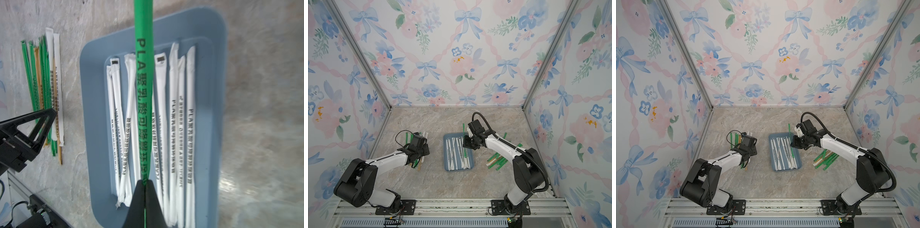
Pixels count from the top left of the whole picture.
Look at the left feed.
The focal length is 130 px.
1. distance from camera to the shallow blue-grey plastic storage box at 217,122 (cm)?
approx. 15.0 cm
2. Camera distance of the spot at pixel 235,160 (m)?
approx. 0.146 m
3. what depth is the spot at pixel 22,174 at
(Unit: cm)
approx. 43.0 cm
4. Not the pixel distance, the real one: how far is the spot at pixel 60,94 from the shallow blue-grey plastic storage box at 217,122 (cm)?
approx. 31.3 cm
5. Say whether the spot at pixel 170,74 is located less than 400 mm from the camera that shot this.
yes
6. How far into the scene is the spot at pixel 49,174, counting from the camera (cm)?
approx. 34.7 cm
